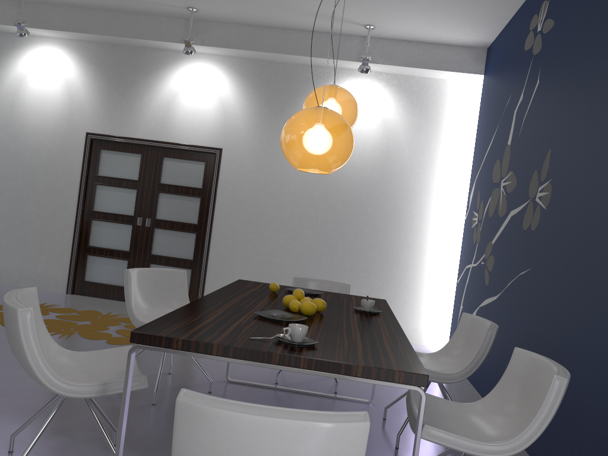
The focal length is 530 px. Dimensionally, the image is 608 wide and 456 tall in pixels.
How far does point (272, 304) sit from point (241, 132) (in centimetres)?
385

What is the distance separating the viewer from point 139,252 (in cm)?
662

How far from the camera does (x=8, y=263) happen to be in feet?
22.1

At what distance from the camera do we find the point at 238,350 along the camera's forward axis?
1.97 m

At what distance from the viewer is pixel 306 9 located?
5.53 metres

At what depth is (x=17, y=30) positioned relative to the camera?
6098 mm

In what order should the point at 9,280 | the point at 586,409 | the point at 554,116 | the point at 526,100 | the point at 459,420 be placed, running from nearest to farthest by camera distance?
the point at 459,420 < the point at 586,409 < the point at 554,116 < the point at 526,100 < the point at 9,280

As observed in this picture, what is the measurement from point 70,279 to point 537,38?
229 inches

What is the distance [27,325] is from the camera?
2094 millimetres

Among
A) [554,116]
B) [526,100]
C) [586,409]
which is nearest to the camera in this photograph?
[586,409]

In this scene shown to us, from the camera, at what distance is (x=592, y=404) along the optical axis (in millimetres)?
2621

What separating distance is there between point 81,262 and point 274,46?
3.60 metres

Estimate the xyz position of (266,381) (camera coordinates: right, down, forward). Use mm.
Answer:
(-292, 1207, 4142)

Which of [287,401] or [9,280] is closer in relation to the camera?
[287,401]

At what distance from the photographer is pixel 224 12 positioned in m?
5.89

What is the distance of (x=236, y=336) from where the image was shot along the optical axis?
2.12 metres

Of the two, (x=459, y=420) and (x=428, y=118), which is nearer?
(x=459, y=420)

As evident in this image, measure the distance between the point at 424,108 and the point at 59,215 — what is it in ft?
15.6

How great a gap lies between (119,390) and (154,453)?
641 millimetres

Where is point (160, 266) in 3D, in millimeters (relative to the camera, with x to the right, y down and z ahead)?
(-1801, 488, 6613)

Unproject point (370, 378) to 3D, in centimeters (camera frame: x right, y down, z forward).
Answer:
(24, 55, 193)

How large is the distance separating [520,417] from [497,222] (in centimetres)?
263

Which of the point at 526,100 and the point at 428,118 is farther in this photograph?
the point at 428,118
